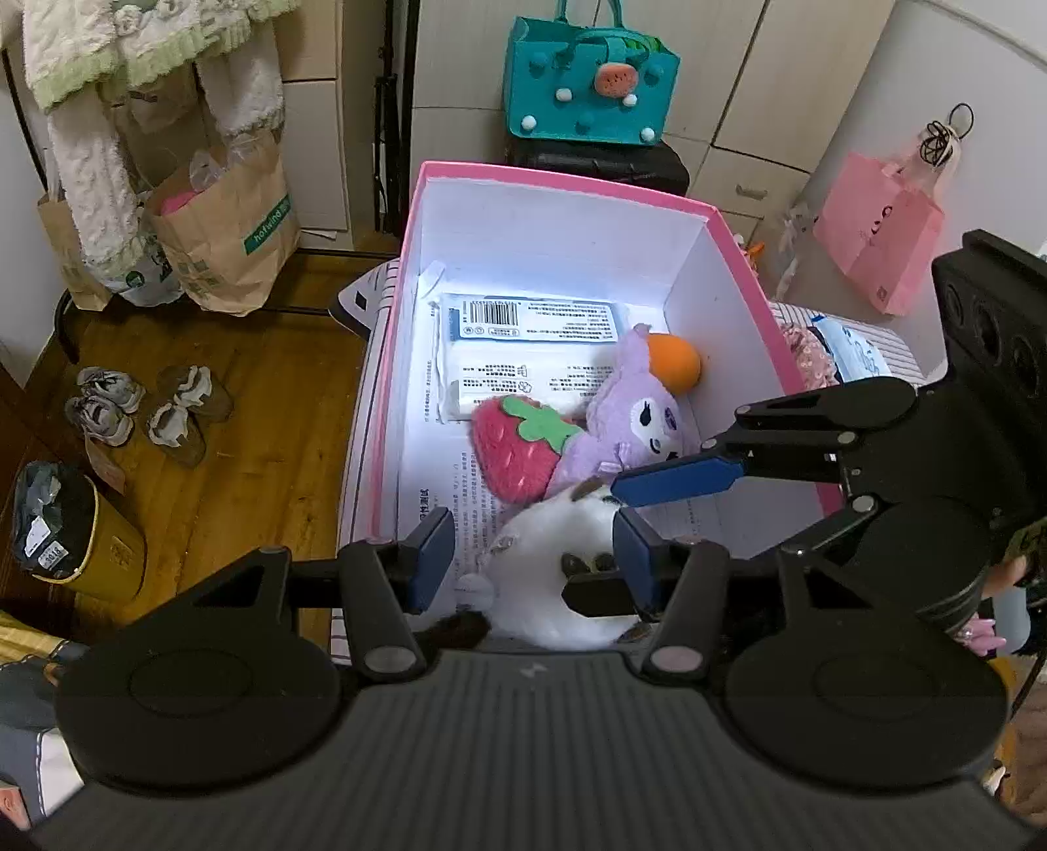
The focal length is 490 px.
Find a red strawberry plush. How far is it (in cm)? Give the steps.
Location: (511, 452)
Endpoints: (488, 488), (540, 403)
Span in pixels = sqrt((540 - 488)^2 + (488 - 403)^2) = 100 px
Actual span ≈ 5.6 cm
Distance = focal length * actual span / span in pixels = 490 * 5.6 / 100 = 27.4 cm
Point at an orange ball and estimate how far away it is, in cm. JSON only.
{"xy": [678, 364], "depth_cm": 32.6}
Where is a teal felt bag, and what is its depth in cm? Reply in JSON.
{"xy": [589, 86], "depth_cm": 71.0}
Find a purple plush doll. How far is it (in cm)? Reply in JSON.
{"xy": [629, 406], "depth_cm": 27.0}
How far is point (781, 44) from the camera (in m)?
0.759
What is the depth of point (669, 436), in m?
0.281
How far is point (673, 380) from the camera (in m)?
0.327
